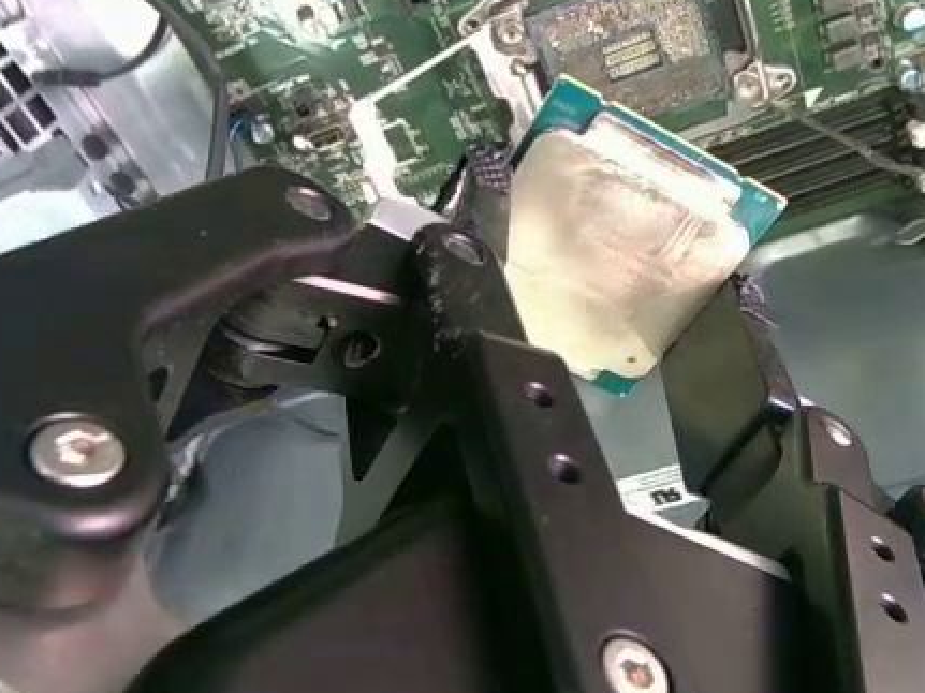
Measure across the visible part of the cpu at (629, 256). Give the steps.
True size ≈ 4.0 cm
Opposite edges: (509, 187), (704, 299)
Size in pixels = √((704 - 509)² + (299 - 187)²) = 225 px
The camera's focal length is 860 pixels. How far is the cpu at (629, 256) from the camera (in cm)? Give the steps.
Distance = focal length × true size / size in pixels = 860 × 4.0 / 225 = 15.3 cm
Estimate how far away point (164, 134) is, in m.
0.33
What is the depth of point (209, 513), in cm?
33.5
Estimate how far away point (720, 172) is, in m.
0.14
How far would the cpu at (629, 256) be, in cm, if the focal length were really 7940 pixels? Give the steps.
Distance = focal length × true size / size in pixels = 7940 × 4.0 / 225 = 141.2 cm
